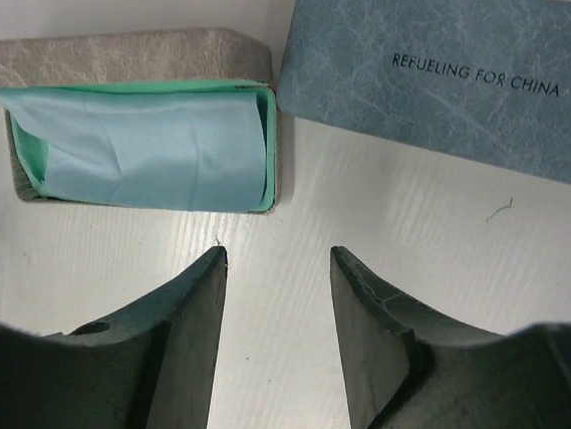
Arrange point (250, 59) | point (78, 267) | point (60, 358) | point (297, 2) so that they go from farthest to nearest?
point (78, 267) → point (297, 2) → point (250, 59) → point (60, 358)

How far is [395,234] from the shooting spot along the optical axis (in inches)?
8.43

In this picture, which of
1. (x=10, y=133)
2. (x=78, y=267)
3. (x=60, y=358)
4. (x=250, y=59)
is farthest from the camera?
(x=78, y=267)

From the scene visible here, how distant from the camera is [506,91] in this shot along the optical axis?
0.517 feet

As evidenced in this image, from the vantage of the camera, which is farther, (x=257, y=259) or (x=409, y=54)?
(x=257, y=259)

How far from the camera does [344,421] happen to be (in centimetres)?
24.9

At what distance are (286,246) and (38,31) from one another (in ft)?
0.627

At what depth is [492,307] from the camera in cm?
21.4

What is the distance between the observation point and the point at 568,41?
0.150 meters

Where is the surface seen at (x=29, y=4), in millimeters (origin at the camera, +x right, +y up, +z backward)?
(-147, 121, -220)

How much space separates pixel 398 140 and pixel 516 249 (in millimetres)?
94

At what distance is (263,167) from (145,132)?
0.229 ft

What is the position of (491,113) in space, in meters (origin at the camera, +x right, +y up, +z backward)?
(0.085, 0.042, -0.160)

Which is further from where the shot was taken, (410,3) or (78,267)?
(78,267)

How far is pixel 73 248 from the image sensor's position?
0.837ft

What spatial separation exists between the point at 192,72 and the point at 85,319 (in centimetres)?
21.1

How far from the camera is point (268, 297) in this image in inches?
9.36

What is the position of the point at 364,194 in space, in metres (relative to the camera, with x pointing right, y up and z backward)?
(0.043, 0.011, -0.212)

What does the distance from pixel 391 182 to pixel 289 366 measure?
0.130 meters

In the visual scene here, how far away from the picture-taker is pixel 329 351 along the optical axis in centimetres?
23.9

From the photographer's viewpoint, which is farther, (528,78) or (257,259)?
(257,259)

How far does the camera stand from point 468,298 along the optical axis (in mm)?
216

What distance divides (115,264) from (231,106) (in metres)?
0.132
